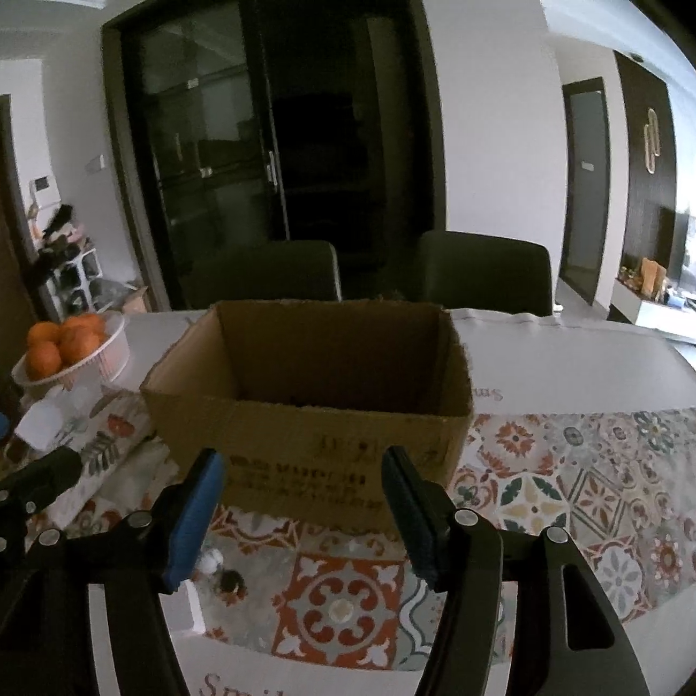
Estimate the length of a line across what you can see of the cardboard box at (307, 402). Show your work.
Physical size: about 20.3 cm
Opposite edges: (307, 302), (307, 521)
Apparent size = 521 - 302 = 219 px
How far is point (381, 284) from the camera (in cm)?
162.1
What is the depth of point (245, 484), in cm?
26.3
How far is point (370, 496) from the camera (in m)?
0.23
